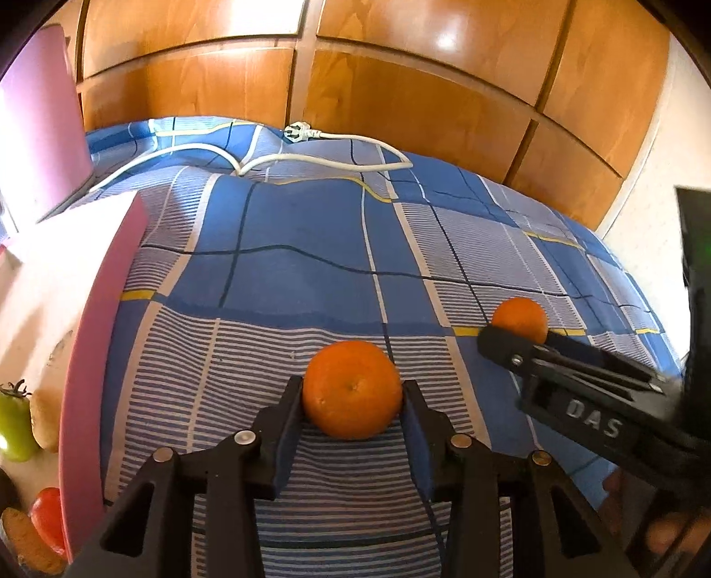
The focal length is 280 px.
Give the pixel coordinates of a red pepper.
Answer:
(47, 519)

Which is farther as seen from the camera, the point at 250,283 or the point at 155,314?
the point at 250,283

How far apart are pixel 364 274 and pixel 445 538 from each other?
0.154 m

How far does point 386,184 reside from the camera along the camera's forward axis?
0.278 metres

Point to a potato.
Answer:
(45, 423)

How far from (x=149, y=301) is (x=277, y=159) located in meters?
0.153

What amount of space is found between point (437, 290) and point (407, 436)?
114 mm

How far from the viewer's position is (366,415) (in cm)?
9.2

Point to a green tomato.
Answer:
(11, 428)

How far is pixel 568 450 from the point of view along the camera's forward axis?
108 millimetres

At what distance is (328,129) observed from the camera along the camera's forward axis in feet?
1.166

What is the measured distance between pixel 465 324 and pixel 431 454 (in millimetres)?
113

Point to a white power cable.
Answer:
[347,165]

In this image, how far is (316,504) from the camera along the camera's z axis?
0.079 metres

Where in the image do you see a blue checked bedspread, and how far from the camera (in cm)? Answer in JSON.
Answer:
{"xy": [309, 232], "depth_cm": 19.5}

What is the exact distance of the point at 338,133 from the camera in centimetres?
36.1

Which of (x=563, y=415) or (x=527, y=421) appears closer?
(x=563, y=415)

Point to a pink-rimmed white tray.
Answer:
[82, 359]

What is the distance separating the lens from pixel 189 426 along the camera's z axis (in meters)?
0.088

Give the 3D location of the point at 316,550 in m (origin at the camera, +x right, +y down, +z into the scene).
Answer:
(-0.013, 0.091, 0.065)

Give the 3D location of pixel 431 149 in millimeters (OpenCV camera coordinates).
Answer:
(119, -223, 392)

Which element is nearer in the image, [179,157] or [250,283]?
[250,283]

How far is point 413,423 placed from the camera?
0.287 feet
